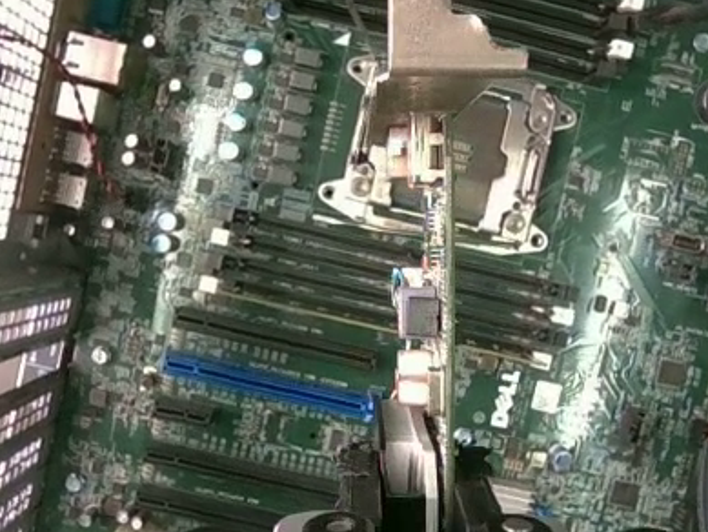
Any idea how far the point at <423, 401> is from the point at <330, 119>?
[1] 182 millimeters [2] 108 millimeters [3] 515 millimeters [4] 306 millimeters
[1]
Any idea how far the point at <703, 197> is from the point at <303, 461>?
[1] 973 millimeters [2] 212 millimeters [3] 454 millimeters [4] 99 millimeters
[2]
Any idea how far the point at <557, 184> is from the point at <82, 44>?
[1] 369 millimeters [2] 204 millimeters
[2]
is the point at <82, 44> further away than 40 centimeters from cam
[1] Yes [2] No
[2]
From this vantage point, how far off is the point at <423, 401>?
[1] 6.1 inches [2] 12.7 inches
[1]
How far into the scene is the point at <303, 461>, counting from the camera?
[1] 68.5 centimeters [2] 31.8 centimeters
[2]
